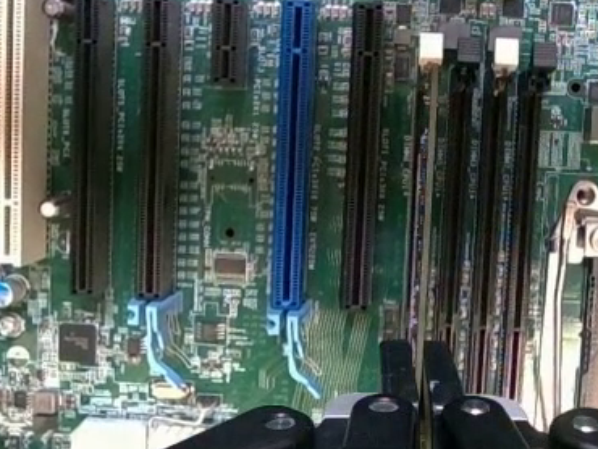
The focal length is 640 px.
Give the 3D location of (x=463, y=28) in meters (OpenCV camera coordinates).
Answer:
(0.048, -0.058, 0.180)

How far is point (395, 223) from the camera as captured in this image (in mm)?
193

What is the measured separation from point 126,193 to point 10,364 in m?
0.067

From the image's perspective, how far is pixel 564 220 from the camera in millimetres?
169

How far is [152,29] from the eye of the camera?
186mm

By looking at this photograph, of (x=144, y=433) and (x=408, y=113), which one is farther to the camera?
(x=144, y=433)

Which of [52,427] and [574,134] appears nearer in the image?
[574,134]

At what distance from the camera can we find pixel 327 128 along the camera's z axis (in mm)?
192

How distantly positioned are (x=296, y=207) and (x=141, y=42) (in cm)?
6.9

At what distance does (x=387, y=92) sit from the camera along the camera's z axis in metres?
0.188

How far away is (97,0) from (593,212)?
0.158 m

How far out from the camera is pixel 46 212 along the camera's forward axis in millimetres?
194

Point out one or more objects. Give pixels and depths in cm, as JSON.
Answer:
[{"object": "ram", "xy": [425, 204], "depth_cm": 18.5}]

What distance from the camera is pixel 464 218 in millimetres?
187

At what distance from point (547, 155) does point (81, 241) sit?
0.463ft

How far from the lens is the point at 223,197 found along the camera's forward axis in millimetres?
199

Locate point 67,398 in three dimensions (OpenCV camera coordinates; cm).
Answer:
(-7.3, 5.5, 21.4)
